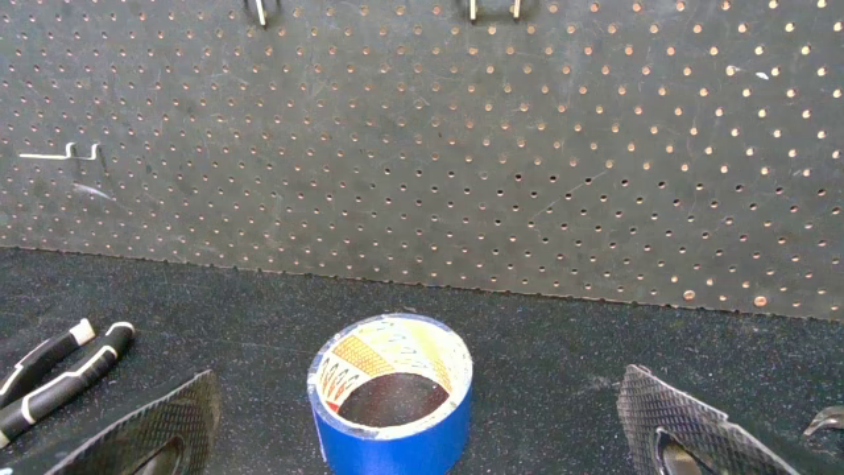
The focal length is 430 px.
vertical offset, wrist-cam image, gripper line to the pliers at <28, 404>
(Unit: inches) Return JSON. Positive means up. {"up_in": -5.8}
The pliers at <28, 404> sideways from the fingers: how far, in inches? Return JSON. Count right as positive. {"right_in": -10.0}
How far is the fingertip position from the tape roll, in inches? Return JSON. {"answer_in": 7.7}
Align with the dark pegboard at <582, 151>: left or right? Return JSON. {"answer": "right"}
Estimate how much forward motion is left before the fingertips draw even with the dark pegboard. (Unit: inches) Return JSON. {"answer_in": 9.2}
